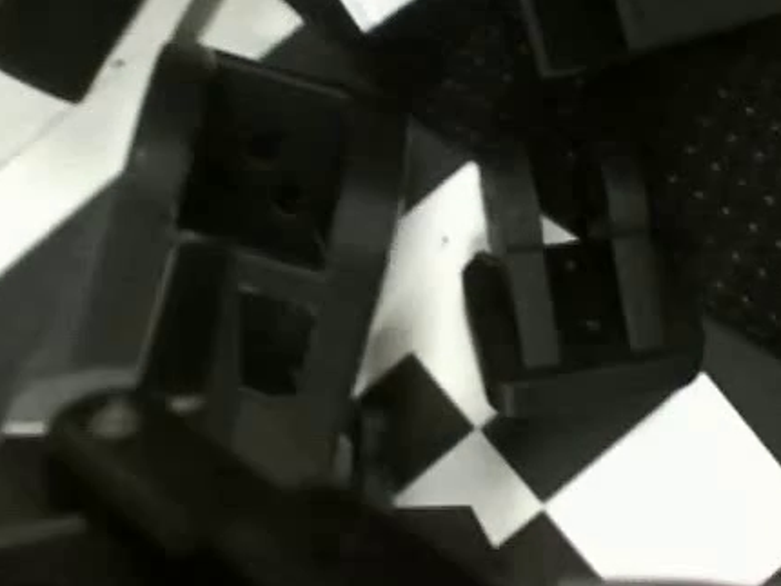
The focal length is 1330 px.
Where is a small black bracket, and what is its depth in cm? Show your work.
Pixel: (585, 345)
Endpoints: (466, 300), (659, 256)
Size in pixels = sqrt((659 - 466)**2 + (300 - 256)**2) = 198 px
Actual size ~ 3.6 cm
Distance from the camera = focal length * actual size / size in pixels = 1330 * 3.6 / 198 = 24.2 cm
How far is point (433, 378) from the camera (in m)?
0.261
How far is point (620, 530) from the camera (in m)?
0.267
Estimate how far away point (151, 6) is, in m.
0.251
